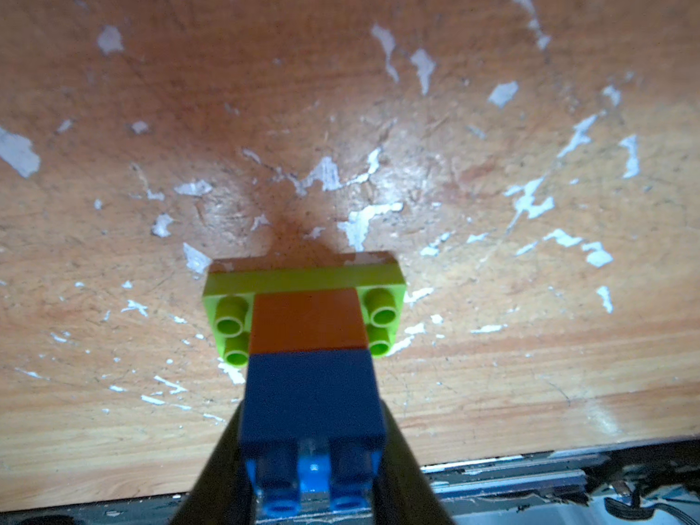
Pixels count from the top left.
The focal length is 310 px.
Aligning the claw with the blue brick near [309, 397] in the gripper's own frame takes 0 millimetres right and 25 millimetres up.
